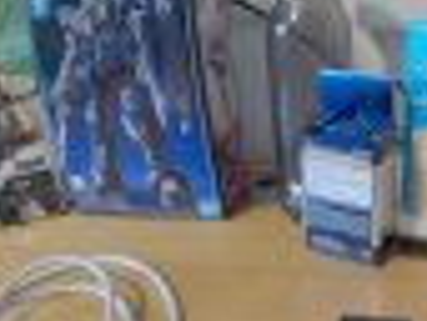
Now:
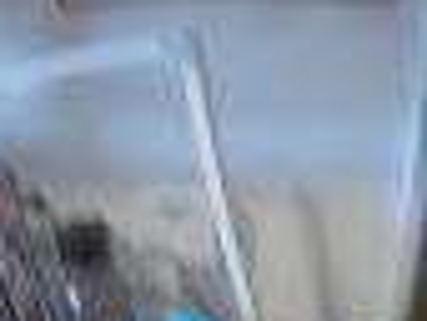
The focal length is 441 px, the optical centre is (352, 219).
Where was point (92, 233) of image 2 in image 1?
out of view
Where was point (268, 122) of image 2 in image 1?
out of view
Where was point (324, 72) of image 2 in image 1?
out of view
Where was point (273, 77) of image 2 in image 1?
out of view
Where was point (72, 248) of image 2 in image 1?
out of view
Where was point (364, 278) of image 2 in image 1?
out of view
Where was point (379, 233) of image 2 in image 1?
out of view
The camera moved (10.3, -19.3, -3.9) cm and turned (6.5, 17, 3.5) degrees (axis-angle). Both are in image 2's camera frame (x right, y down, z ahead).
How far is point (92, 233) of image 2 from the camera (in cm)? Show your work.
In image 1: out of view, so can't triangulate
Depth by eye ≈ 34.1 cm
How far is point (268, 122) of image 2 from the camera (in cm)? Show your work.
In image 1: out of view, so can't triangulate
Depth by eye ≈ 48.5 cm
